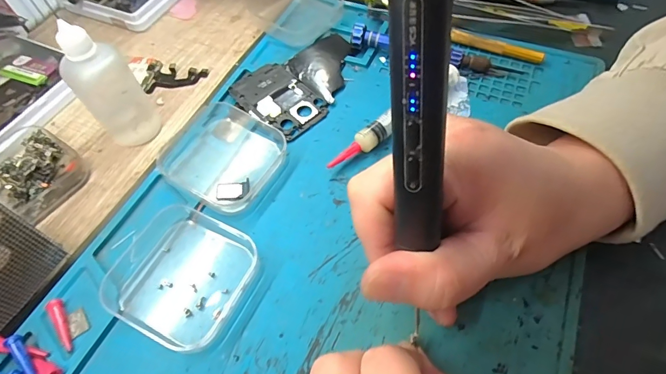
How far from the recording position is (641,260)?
0.203 meters

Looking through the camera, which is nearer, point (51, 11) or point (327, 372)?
point (327, 372)

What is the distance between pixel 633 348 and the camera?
0.181 metres

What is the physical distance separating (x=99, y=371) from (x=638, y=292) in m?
0.268

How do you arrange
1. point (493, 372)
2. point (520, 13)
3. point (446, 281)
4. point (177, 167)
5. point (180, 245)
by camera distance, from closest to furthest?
point (446, 281)
point (493, 372)
point (180, 245)
point (177, 167)
point (520, 13)

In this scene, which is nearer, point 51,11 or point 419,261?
point 419,261

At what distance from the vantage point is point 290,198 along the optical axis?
0.759ft

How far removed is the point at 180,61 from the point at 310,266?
8.23 inches

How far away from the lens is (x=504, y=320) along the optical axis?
0.188 meters

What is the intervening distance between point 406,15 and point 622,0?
323 mm

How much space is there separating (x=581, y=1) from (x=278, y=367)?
0.358 m

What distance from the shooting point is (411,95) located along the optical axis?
0.364 ft

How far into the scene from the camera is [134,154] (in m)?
0.264

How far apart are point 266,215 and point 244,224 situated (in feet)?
0.045

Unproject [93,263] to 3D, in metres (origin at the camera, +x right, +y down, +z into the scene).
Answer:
(-0.131, 0.042, 0.210)

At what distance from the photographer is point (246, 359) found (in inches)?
7.25

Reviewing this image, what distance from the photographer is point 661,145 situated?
172 mm

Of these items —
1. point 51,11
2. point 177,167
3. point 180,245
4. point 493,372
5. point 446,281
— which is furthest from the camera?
point 51,11

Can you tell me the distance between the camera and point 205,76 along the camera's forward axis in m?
0.300

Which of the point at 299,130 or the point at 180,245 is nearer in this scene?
the point at 180,245

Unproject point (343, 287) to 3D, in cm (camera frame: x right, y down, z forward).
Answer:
(0.5, 5.2, 20.0)

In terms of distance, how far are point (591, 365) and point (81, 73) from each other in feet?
0.995

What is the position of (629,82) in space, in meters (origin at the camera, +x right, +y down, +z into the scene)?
(0.157, -0.055, 0.203)
